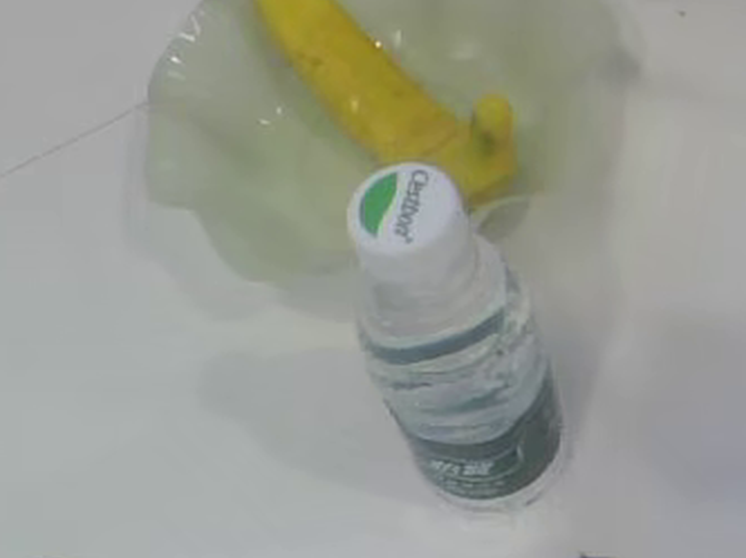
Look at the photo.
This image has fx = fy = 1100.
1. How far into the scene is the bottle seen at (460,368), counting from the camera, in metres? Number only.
0.341
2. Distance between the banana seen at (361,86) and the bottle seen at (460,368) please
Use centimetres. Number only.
21.6
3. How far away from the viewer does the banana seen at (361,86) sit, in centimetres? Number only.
51.2
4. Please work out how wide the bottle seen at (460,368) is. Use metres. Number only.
0.053
